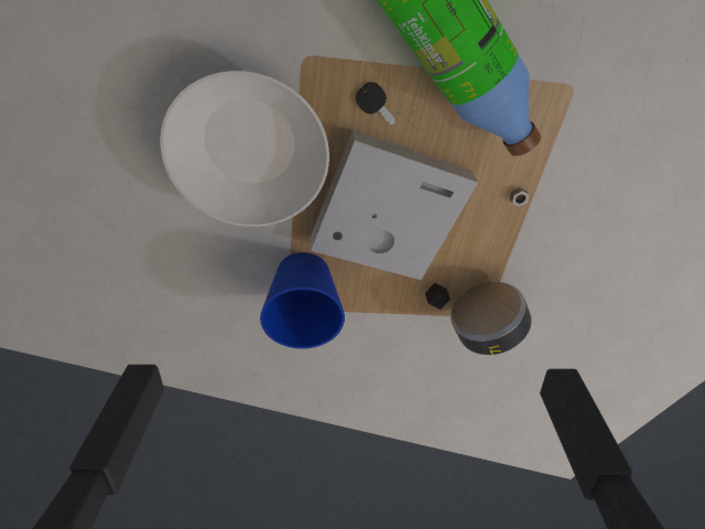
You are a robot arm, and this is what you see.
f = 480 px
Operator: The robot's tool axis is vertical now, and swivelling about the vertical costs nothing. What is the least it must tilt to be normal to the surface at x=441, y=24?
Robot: 11°
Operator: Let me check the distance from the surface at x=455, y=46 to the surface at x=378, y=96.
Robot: 0.09 metres
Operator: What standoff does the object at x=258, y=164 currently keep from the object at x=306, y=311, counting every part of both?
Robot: 0.06 metres
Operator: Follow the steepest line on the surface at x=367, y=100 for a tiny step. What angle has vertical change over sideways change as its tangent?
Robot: 1°
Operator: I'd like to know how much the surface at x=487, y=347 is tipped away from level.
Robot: 23°
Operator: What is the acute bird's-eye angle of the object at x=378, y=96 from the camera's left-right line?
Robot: 47°
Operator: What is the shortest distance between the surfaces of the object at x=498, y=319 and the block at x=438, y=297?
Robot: 0.01 metres
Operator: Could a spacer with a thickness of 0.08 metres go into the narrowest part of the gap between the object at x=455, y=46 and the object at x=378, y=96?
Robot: no
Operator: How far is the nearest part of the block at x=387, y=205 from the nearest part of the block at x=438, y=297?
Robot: 0.03 metres
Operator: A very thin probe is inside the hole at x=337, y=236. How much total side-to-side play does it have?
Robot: 0.01 metres
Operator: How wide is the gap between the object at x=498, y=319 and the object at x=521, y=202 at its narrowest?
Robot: 0.10 metres
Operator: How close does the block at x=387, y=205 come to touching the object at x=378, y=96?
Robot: 0.02 metres
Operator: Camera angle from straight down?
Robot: 37°
